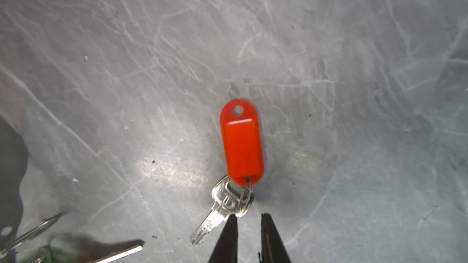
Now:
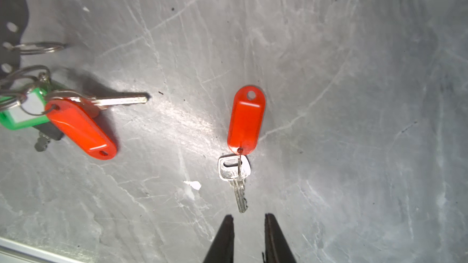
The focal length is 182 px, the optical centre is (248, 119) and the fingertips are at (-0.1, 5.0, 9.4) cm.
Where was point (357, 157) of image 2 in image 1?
[380, 256]
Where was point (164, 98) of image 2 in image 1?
[159, 240]
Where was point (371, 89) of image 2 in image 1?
[374, 185]
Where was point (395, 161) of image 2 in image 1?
[427, 252]
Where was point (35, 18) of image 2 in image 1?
[31, 198]
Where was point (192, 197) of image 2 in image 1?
out of view
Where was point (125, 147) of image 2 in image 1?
out of view
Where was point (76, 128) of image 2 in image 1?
out of view
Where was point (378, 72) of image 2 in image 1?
[376, 168]
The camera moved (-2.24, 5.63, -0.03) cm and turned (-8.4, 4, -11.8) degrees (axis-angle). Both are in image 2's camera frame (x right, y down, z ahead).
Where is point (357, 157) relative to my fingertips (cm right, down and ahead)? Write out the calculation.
In image 1: (380, 256)
Lens distortion: small
Without the rotation = (380, 256) rotated by (8.4, -4, 11.8) degrees = (327, 233)
Shift in y = 233 - 157 = 76 px
Pixels from centre = 233 - 119 = 114 px
Depth = (focal length * move down - pixels from centre * move ahead) / shift = (182 * 5.63 - 114 * (-0.03)) / 76 = (1024.66 - (-3.42)) / 76 = 1028.08 / 76 = 13.5 cm
Right of the camera ≈ 8.1 cm
Down from the camera ≈ 2.6 cm
Offset = (right, down, depth) - fingertips = (8.1, 2.6, 13.5) - (-0.1, 5.0, 9.4) = (8.2, -2.4, 4.1) cm
Would the fingertips close on that exact spot? no
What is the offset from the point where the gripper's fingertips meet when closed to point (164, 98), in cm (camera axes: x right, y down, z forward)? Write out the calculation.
In image 1: (159, 240)
Lens distortion: small, but non-square pixels can throw off triangulation
Depth by eye ≈ 12.4 cm
Right of the camera = (x - centre x) * depth / focal length = (164 - 248) * 12.4 / 182 = -5.7 cm
Down from the camera = (y - centre y) * depth / focal length = (98 - 119) * 12.4 / 182 = -1.4 cm
Offset = (right, down, depth) - fingertips = (-5.7, -1.4, 12.4) - (-0.1, 5.0, 9.4) = (-5.6, -6.4, 3.0) cm
Would the fingertips close on that exact spot? no
